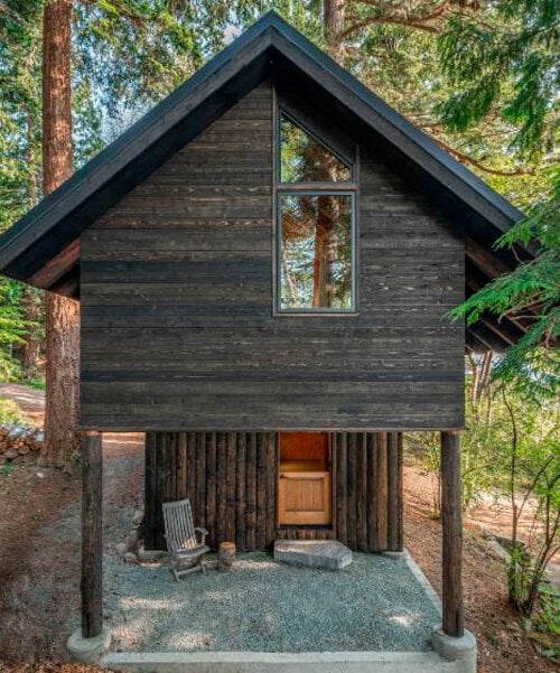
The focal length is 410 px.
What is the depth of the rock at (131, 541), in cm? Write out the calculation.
Edges: (135, 528), (128, 551)
True size: about 36.9 cm
Apparent size = sqrt((135 - 128)^2 + (551 - 528)^2) = 24 px
Depth = focal length * true size / apparent size = 410 * 36.9 / 24 = 630.4 cm
